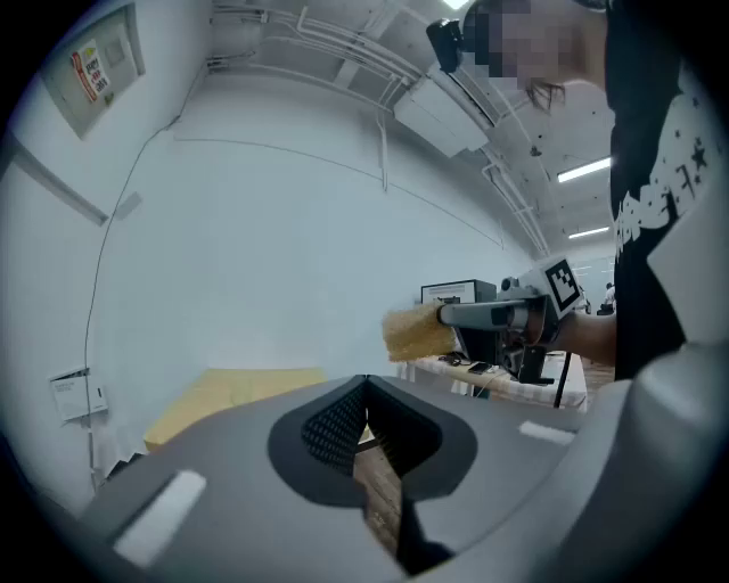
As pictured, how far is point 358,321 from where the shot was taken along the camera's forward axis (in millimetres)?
1040

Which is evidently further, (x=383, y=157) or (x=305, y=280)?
(x=383, y=157)

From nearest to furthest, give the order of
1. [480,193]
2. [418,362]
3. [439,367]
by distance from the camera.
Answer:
[439,367] → [418,362] → [480,193]

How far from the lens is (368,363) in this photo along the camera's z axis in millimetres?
1041

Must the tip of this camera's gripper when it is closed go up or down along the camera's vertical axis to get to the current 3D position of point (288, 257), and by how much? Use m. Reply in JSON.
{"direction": "up", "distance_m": 0.232}

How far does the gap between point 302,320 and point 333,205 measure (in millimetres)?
744

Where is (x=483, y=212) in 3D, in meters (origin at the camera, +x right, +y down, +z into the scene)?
(1.719, -1.123, 2.055)

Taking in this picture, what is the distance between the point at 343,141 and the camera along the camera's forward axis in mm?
1127

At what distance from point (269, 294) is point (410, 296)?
36.93 inches

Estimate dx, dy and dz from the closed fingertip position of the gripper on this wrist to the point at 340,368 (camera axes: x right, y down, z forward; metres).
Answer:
(-0.150, 0.411, 0.850)

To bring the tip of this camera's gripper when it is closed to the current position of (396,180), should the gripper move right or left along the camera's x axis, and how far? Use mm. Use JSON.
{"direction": "right", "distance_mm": 277}

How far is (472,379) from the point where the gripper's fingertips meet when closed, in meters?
0.826

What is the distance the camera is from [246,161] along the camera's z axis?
31.51 inches

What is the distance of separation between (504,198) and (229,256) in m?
3.121

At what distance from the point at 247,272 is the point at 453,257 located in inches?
66.30

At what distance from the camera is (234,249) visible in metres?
0.765

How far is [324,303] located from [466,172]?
272.5cm

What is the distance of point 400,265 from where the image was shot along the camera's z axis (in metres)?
1.231

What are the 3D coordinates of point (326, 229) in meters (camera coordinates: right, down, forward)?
(-0.231, -0.374, 1.008)

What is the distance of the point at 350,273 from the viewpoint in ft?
3.445

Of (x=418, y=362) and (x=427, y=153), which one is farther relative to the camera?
(x=427, y=153)

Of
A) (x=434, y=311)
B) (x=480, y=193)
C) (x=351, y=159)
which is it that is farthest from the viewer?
(x=480, y=193)

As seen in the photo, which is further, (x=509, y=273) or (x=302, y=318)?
(x=509, y=273)

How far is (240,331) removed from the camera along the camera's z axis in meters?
0.749

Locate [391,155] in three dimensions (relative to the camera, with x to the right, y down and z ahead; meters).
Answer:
(0.253, -1.256, 1.346)

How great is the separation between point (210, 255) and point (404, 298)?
1.230m

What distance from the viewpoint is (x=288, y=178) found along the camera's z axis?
36.31 inches
